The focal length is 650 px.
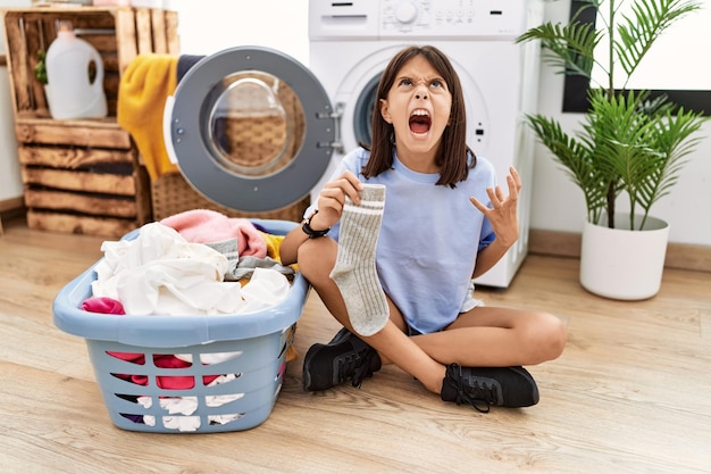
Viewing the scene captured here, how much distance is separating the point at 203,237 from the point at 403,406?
58 cm

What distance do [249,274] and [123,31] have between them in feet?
4.19

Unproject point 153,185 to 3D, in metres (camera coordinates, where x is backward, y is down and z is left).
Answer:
(-2.27, -0.18, 0.70)

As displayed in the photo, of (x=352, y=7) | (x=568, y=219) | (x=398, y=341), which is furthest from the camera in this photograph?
(x=568, y=219)

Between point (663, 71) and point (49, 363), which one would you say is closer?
point (49, 363)

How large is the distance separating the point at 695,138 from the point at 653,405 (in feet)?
3.04

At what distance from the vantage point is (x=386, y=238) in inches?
52.3

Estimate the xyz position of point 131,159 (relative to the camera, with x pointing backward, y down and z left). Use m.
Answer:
(-2.27, -0.27, 0.78)

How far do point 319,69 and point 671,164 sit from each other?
1.10 m

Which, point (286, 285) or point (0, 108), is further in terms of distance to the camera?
point (0, 108)

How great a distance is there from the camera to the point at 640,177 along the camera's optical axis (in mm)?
1729

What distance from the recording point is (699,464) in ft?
3.56

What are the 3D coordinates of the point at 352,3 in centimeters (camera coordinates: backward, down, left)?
(-180, -65, 1)

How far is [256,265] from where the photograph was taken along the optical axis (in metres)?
1.39

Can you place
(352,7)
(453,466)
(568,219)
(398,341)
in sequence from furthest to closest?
(568,219) > (352,7) > (398,341) > (453,466)

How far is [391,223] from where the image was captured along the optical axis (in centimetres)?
132

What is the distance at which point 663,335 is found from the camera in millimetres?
1598

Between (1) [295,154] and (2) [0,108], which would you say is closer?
(1) [295,154]

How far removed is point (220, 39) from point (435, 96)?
148 cm

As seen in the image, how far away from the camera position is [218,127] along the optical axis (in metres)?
1.99

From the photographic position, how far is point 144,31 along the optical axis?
2287 mm

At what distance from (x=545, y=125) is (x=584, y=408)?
2.81 ft

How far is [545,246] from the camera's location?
2.26 meters
